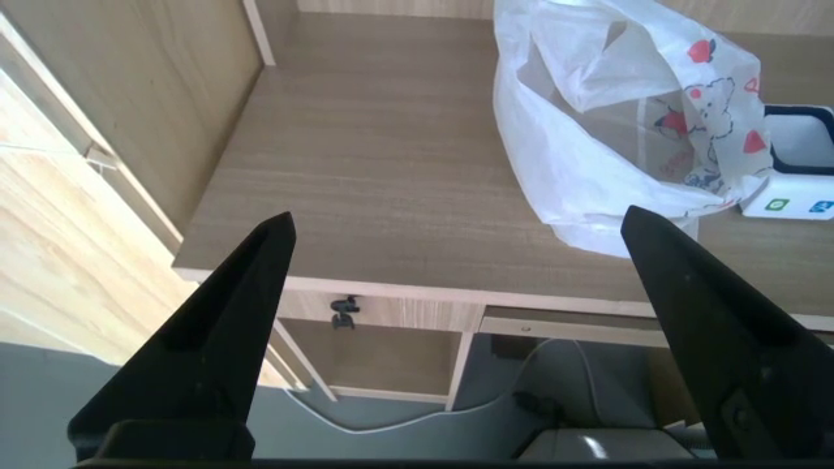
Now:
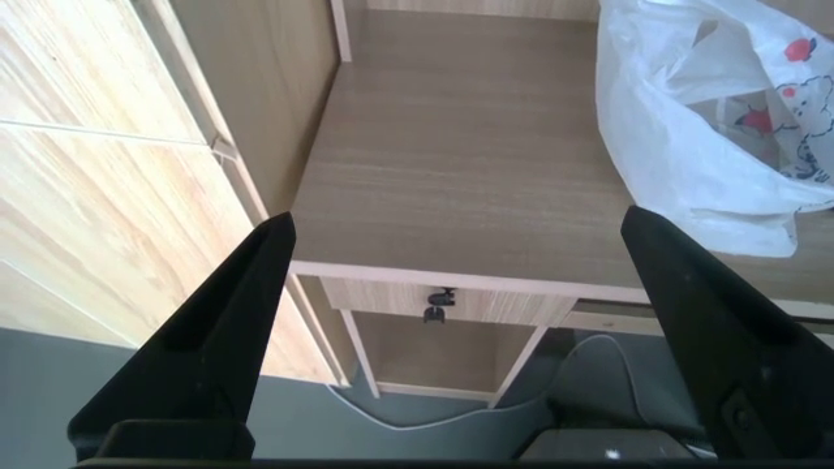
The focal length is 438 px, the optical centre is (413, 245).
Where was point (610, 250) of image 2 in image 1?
[510, 255]
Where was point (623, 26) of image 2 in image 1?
[510, 28]
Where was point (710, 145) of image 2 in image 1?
[587, 149]
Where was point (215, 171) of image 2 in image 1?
[96, 180]
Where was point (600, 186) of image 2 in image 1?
[509, 190]
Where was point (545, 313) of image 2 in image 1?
[459, 319]
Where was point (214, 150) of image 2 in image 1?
[89, 159]
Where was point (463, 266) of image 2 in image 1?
[357, 273]
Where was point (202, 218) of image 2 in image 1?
[102, 226]
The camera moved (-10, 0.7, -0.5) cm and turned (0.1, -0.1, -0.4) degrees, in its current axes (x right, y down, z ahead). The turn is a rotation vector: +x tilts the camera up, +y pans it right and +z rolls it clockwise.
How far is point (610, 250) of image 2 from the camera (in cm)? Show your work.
Same point in image 1: (510, 255)
Lens distortion: small
Corrected for the turn = (510, 255) rotated by (-0.1, 0.1, 0.4) degrees = (511, 256)
Parallax in x = 511 − 610 = -99 px
Pixels from centre = 511 − 413 = 98 px
Depth = (focal length × move right − pixels from centre × move ahead) / parallax = (438 × (-10) − 98 × (-0.5)) / (-99) = (-4380 − (-49)) / (-99) = -4331 / (-99) = 43.7 cm
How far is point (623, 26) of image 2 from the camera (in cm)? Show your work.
Same point in image 1: (510, 28)
Lens distortion: small
Corrected for the turn = (510, 28) rotated by (-0.1, 0.1, 0.4) degrees = (512, 30)
Parallax in x = 512 − 623 = -111 px
Pixels from centre = 512 − 413 = 99 px
Depth = (focal length × move right − pixels from centre × move ahead) / parallax = (438 × (-10) − 99 × (-0.5)) / (-111) = (-4380 − (-49.5)) / (-111) = -4330.5 / (-111) = 39.0 cm
